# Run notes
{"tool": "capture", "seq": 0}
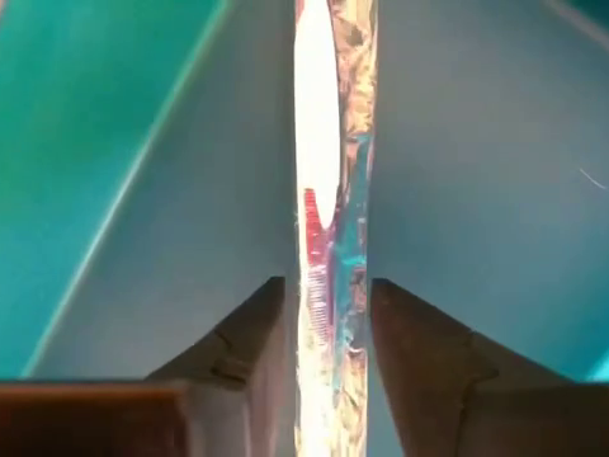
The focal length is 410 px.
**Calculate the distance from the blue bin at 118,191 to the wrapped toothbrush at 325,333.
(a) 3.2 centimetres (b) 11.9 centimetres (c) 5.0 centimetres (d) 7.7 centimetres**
d

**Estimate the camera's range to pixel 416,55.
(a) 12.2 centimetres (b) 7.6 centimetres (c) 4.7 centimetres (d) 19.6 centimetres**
a

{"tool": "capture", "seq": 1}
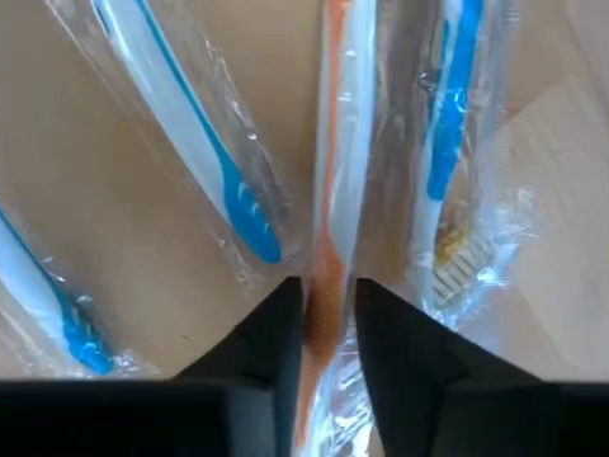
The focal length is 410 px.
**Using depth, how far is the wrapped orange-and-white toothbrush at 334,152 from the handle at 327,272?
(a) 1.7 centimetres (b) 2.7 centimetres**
b

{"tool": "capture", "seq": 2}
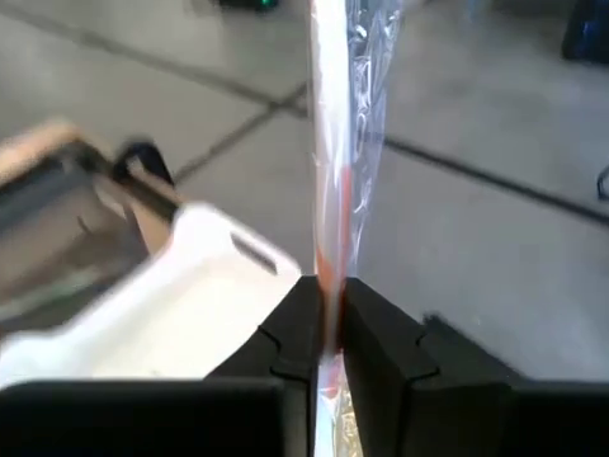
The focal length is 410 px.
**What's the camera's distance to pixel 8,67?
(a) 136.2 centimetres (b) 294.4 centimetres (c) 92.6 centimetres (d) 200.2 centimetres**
b

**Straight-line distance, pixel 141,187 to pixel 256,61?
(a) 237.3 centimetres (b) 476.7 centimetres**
a

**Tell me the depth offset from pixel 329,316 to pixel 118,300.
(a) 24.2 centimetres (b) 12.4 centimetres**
a

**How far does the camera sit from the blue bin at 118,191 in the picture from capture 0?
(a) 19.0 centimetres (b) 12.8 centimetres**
b

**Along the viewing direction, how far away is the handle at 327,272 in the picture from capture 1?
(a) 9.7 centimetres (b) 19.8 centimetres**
a

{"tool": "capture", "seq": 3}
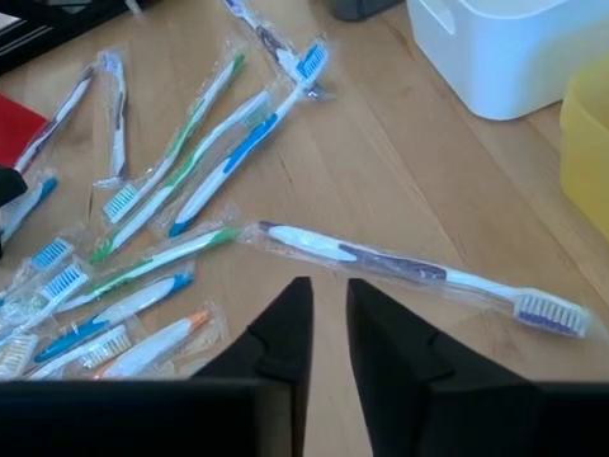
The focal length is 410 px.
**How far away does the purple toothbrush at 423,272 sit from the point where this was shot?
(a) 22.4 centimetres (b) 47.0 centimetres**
a

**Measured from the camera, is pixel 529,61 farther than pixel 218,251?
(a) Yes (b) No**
b

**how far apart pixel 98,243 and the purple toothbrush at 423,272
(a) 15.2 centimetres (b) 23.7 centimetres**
b

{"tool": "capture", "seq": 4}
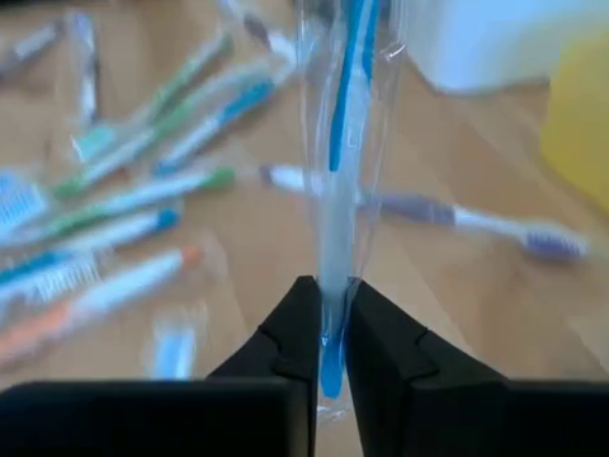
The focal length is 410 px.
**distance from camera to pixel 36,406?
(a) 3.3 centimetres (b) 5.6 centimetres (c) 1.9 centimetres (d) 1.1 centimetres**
a

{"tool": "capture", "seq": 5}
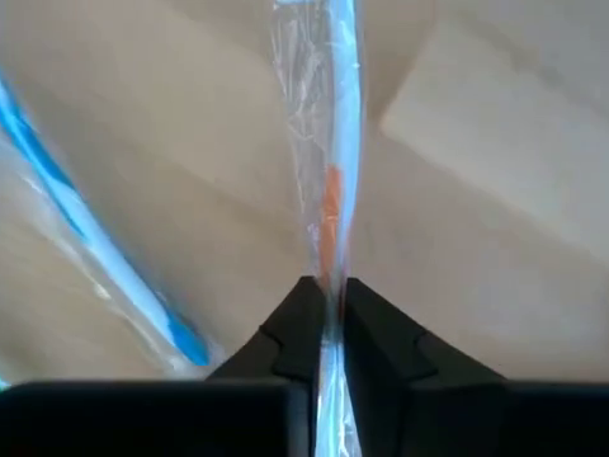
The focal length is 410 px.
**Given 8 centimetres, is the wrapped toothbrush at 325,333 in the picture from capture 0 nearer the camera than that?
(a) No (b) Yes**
a

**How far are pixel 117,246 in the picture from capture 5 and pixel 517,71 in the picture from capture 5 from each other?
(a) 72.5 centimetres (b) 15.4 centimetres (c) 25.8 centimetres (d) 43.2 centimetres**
b

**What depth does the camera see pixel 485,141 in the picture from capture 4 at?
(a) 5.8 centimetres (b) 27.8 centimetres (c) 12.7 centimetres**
b

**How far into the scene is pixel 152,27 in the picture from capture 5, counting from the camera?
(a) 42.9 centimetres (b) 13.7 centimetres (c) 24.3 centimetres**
b

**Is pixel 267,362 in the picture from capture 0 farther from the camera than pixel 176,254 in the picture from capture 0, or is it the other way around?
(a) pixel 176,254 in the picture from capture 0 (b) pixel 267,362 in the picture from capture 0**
a

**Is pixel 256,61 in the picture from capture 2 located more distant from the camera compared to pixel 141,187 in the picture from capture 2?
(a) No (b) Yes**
b

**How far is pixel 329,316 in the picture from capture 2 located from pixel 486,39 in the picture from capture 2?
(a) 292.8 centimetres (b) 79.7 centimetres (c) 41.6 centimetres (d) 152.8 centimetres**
a

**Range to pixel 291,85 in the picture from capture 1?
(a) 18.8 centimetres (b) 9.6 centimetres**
b

